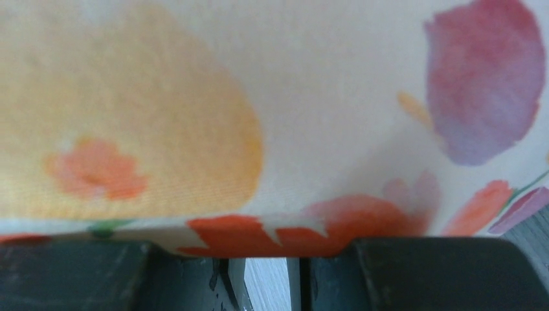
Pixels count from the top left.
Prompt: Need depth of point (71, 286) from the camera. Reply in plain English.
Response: The z-distance from the camera to point (71, 286) is 3 centimeters.

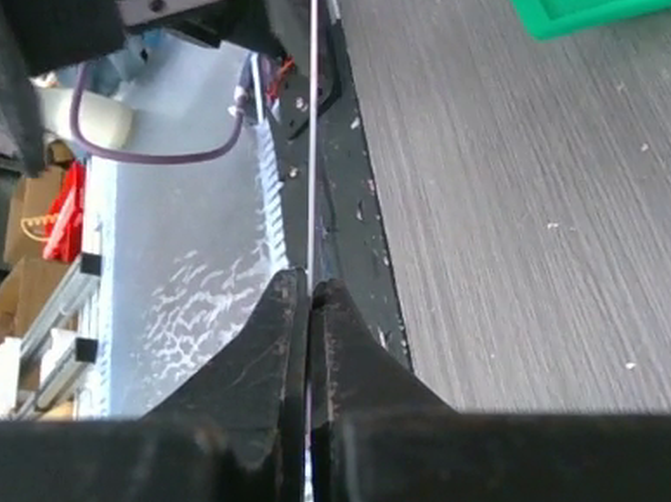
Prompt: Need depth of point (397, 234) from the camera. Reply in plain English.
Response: The z-distance from the camera to point (397, 234) is 46 centimeters.

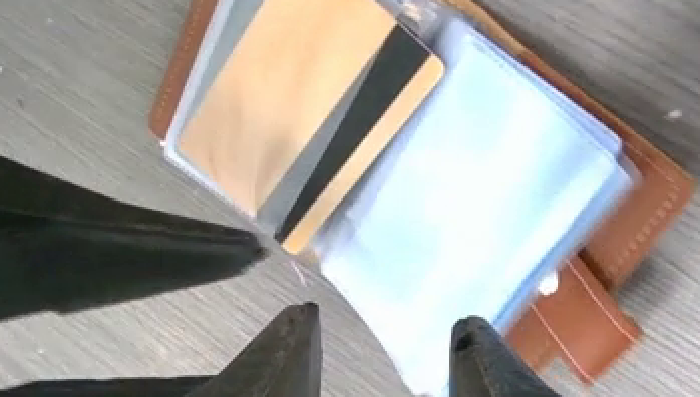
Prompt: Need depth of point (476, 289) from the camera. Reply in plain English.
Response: The z-distance from the camera to point (476, 289) is 24 centimeters.

